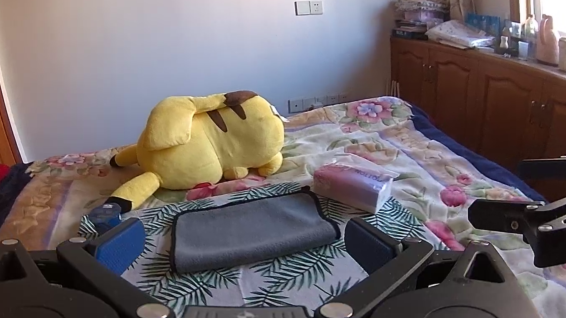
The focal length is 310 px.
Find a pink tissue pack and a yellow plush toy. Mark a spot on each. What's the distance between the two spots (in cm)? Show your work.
Pink tissue pack: pixel (365, 190), depth ≈ 56.0 cm
Yellow plush toy: pixel (194, 141), depth ≈ 73.0 cm
Gap across the image ≈ 36.5 cm
Depth gap = 73.0 - 56.0 = 17.0 cm
Straight-line distance = sqrt(gap across the image^2 + depth gap^2) = sqrt(36.5^2 + 17.0^2) = 40.3 cm
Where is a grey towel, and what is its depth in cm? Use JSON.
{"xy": [259, 229], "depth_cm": 54.7}
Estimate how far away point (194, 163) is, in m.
0.728
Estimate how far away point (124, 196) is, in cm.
64.5
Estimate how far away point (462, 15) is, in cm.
135.3
